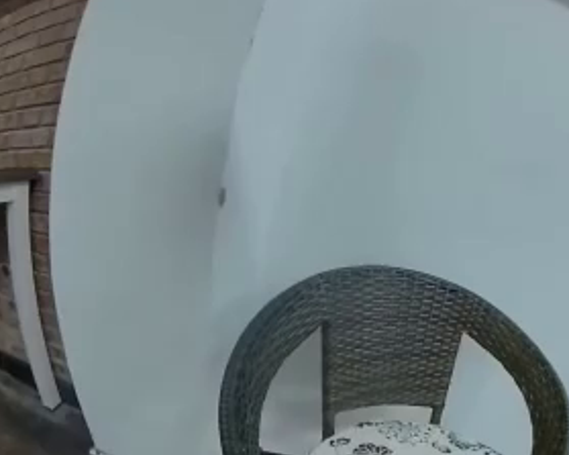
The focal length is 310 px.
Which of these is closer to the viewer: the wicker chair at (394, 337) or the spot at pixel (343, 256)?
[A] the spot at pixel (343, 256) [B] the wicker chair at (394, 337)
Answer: [B]
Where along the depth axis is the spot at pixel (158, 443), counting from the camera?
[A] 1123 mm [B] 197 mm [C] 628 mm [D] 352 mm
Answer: [C]
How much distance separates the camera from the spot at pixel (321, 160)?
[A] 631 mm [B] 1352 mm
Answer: [A]
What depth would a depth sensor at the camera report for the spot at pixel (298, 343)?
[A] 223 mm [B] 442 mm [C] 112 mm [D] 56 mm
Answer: [B]
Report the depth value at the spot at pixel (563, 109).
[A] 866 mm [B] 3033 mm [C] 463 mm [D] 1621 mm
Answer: [C]
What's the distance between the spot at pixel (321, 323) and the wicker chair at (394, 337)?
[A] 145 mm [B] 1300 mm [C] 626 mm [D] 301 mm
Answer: [A]
